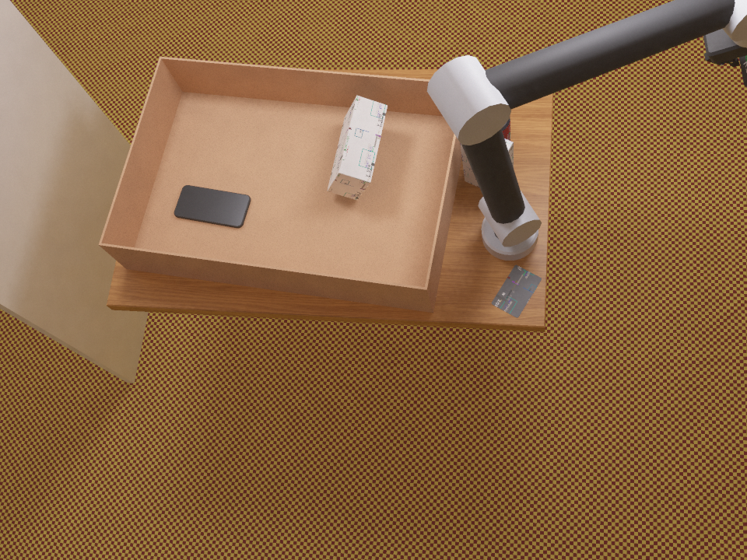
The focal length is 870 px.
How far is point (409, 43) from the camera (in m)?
2.504
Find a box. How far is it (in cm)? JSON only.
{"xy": [357, 148], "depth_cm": 156.6}
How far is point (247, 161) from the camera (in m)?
1.708
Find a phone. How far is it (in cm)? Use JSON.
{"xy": [212, 206], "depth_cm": 167.5}
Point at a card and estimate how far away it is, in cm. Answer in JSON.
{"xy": [516, 291], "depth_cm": 153.2}
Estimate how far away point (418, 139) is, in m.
1.667
